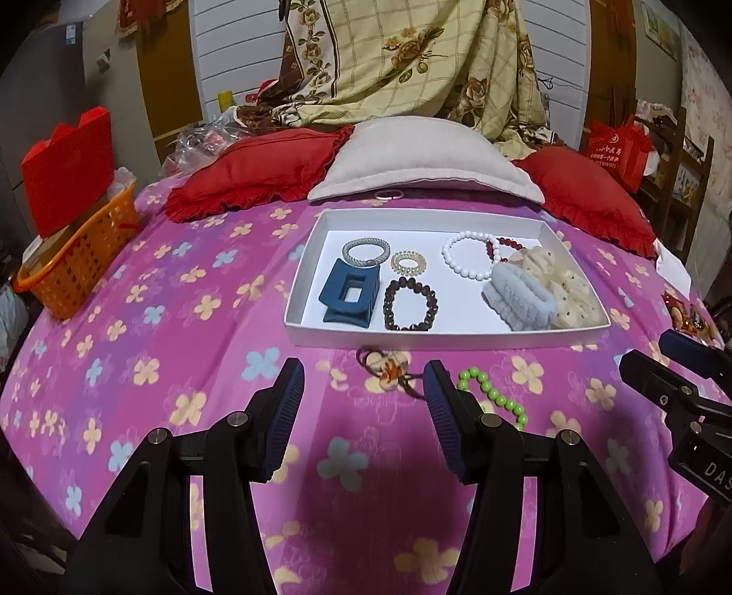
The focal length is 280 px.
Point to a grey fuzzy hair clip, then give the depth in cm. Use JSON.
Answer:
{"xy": [524, 300], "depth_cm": 22.7}

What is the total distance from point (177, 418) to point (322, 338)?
157 mm

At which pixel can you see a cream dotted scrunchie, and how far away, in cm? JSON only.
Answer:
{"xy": [572, 289], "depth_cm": 25.1}

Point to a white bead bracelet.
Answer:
(471,254)

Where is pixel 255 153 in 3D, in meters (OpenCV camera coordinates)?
(-0.213, -0.292, 0.480)

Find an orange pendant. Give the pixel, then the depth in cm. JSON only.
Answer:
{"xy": [389, 371], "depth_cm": 22.5}

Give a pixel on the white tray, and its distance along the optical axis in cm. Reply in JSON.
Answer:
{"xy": [302, 293], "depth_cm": 28.6}

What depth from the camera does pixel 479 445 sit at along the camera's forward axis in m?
0.069

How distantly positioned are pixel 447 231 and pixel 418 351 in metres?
0.208

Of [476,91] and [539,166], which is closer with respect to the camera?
[539,166]

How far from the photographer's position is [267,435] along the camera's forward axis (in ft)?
0.238

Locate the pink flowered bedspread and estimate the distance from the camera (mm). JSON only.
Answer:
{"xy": [183, 330], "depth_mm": 274}

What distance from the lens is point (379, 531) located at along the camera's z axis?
0.468 feet

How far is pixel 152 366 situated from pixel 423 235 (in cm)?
37.8

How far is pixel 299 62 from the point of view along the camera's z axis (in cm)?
70.1

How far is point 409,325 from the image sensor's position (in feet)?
0.871

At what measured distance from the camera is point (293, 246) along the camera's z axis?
14.21 inches

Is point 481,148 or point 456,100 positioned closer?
point 481,148

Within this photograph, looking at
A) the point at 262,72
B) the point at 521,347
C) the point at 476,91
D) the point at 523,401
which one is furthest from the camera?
the point at 262,72

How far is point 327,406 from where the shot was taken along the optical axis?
21.4 cm

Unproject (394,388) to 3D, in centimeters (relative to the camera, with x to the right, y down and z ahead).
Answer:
(2.6, 7.2, 22.1)

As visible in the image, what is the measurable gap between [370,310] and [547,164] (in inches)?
21.29

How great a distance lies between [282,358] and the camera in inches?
9.75
